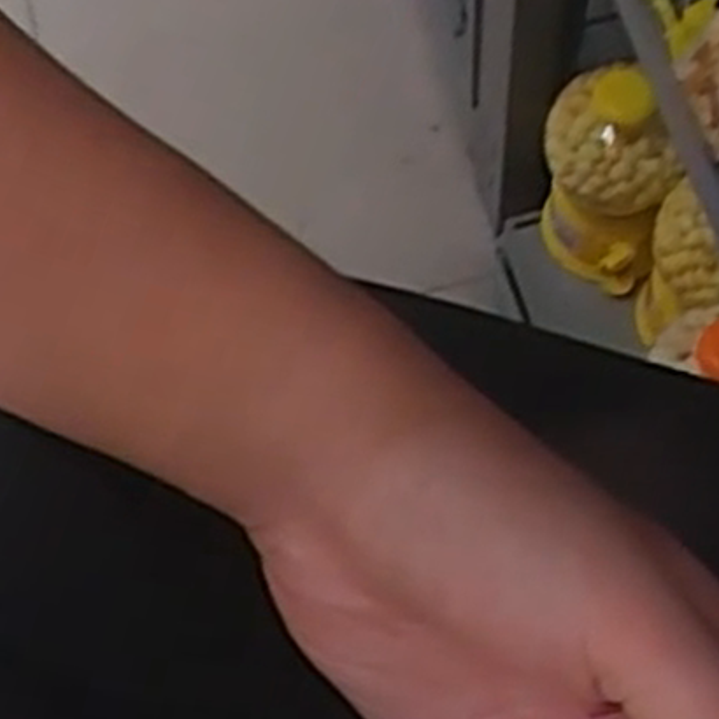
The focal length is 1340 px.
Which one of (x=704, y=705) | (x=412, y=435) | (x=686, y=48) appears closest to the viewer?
(x=704, y=705)

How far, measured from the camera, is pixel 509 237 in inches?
35.09

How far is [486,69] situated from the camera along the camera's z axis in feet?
3.001

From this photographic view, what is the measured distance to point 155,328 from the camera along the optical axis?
281 mm

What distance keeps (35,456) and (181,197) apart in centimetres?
6.9

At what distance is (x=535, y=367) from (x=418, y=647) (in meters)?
0.134

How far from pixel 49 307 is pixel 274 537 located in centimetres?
6.7

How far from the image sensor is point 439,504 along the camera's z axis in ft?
0.847

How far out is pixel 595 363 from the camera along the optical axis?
0.396m

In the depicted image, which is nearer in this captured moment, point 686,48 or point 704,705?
point 704,705

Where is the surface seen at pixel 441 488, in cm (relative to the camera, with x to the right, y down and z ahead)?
(1.6, 2.5, 25.9)

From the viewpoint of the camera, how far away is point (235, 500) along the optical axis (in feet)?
0.947

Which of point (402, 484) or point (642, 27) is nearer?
point (402, 484)

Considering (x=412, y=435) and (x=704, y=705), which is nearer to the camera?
(x=704, y=705)

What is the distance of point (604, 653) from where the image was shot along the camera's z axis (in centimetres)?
24.1

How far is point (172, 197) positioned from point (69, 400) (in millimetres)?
50

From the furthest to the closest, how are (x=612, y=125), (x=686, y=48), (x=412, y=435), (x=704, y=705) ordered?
(x=612, y=125) → (x=686, y=48) → (x=412, y=435) → (x=704, y=705)

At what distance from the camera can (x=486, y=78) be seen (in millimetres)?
921

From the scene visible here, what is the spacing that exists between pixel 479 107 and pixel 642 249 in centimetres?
18.5

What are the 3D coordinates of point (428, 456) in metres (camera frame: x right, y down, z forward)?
(0.014, 0.019, 0.263)

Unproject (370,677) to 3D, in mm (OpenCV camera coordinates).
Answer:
(3, 71, 298)

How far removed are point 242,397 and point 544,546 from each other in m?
0.073

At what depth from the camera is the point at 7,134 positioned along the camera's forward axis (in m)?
0.272
